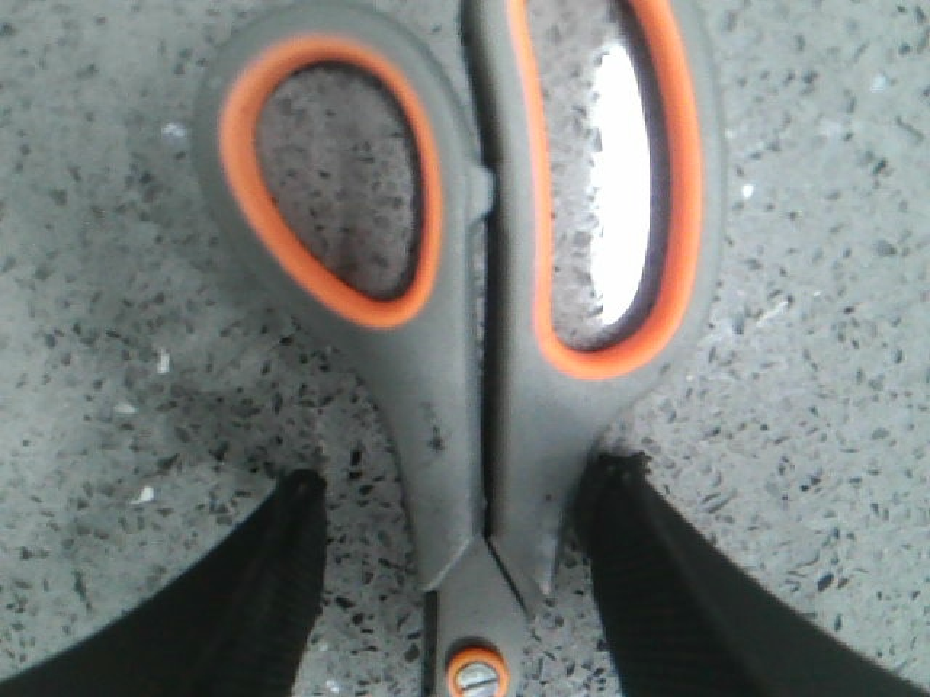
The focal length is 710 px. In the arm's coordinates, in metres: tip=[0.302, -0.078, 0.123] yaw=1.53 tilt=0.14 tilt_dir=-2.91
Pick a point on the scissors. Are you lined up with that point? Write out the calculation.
Scissors: at (448, 349)
Spot straight below the gripper: (463, 520)
Offset right in the image ≈ -0.004 m
Offset up in the image ≈ 0.028 m
Image right, in the arm's axes = (cos(yaw), sin(yaw)) = (cos(1.53), sin(1.53)) = (0.041, 0.999)
Image up, in the arm's axes = (-sin(yaw), cos(yaw)) = (-0.999, 0.041)
Move = offset right × image right + offset up × image up = -0.004 × (0.041, 0.999) + 0.028 × (-0.999, 0.041) = (-0.028, -0.003) m
Goal = tip + move = (0.302, -0.078) + (-0.028, -0.003) = (0.274, -0.081) m
Length of the move = √((-0.028)² + (-0.003)²) = 0.028 m
Lined up (within 0.02 m)? 0.028 ≥ 0.02, so no
